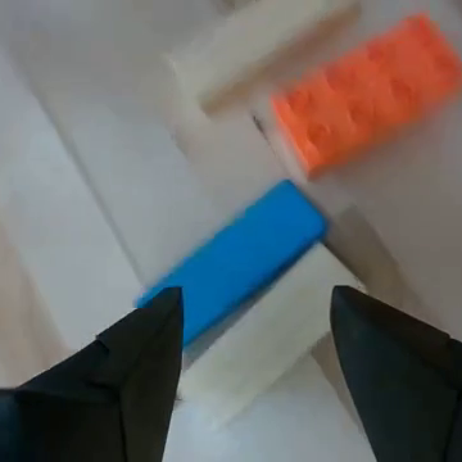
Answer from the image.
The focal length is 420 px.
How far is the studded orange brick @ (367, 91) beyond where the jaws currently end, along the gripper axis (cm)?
6.1 cm
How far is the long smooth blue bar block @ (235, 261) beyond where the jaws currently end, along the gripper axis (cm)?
4.6 cm
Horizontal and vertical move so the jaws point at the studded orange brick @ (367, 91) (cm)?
Right: 4.3 cm, up: 5.3 cm
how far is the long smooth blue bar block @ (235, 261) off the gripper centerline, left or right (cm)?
Left: 0.4 cm
